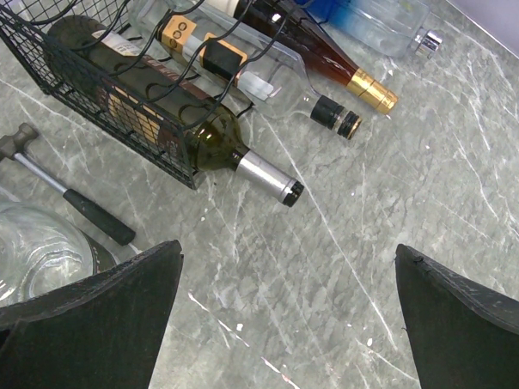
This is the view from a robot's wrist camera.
If the slender amber wine bottle @ <213, 145> were packed so it is in the same image column as the hammer @ <8, 148>, would that mean pushing it right? -> no
To push the slender amber wine bottle @ <213, 145> closer to the hammer @ <8, 148>, which way in the camera image should the gripper shove it, right or left? -> left
